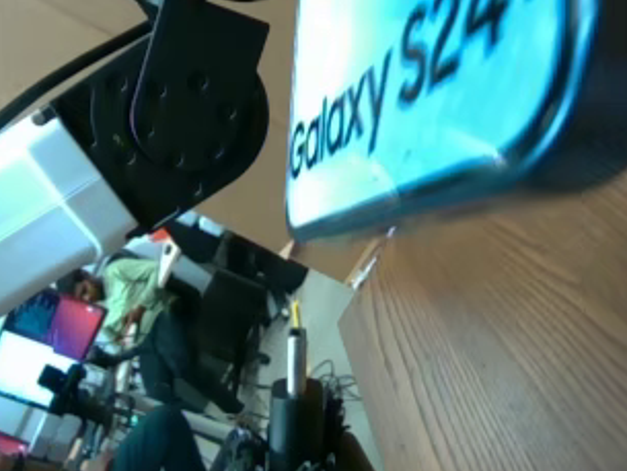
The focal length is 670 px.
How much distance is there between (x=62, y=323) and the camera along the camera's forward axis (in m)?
2.453

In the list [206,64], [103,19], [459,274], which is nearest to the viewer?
[206,64]

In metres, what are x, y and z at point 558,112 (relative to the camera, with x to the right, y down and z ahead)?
(0.014, -0.007, 0.038)

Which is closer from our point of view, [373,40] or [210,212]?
[373,40]

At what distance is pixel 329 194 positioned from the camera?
3.20 inches

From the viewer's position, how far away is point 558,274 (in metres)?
0.536

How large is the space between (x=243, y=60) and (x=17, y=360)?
2349 mm

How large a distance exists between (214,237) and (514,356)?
0.917 meters

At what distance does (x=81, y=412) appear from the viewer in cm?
217.4

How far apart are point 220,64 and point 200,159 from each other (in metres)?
0.033

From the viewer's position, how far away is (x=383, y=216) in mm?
66

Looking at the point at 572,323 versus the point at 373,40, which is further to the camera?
the point at 572,323

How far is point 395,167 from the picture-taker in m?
0.060

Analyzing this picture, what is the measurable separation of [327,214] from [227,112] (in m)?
0.153

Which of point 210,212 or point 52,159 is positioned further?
point 210,212

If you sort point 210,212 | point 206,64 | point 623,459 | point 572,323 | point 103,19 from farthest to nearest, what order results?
point 210,212 → point 103,19 → point 572,323 → point 623,459 → point 206,64

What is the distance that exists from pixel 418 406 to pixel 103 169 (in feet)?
1.566

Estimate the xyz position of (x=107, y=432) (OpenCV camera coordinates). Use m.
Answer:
(-0.655, 0.628, 2.137)

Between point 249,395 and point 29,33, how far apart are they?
2.841m

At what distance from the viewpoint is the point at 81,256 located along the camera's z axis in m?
0.245

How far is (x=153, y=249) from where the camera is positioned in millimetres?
3535

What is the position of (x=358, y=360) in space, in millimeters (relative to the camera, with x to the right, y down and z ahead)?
(53, 147, 789)

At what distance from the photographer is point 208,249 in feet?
4.622
